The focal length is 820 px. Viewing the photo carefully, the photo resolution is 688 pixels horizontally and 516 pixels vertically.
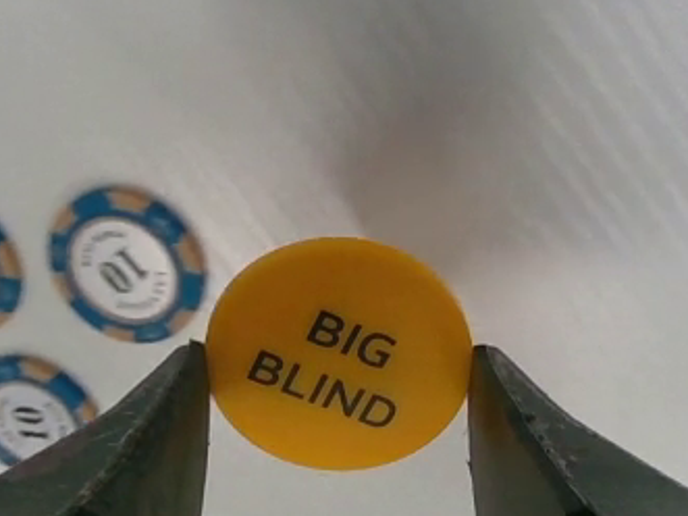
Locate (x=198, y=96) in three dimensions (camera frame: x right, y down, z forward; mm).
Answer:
(-31, -34, 174)

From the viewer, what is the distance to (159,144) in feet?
0.595

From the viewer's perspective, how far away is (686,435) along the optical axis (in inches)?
7.10

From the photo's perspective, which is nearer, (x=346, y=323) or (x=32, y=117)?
(x=346, y=323)

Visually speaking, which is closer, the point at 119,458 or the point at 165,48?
the point at 119,458

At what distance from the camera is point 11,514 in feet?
0.247

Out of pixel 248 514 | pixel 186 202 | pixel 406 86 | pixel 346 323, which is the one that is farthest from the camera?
pixel 248 514

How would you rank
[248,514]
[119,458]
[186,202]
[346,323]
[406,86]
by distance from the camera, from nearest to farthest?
[119,458], [346,323], [406,86], [186,202], [248,514]

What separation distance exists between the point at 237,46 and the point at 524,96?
0.059 meters

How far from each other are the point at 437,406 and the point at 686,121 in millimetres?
72

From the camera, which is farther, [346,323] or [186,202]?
[186,202]

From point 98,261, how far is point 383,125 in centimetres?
7.9

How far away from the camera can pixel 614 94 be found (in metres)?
0.153

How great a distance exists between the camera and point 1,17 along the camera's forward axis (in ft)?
0.582

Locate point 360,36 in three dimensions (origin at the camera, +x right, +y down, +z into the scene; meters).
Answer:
(0.003, -0.044, 0.161)

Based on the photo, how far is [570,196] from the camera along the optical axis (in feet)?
0.537

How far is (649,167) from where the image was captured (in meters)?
0.158

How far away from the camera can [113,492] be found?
0.083 metres

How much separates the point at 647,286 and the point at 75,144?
0.129m

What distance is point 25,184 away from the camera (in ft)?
0.636

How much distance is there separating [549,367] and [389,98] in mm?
70

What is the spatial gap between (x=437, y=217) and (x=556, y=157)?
28mm

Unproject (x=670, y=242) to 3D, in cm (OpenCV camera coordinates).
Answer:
(6.6, -0.3, 16.3)
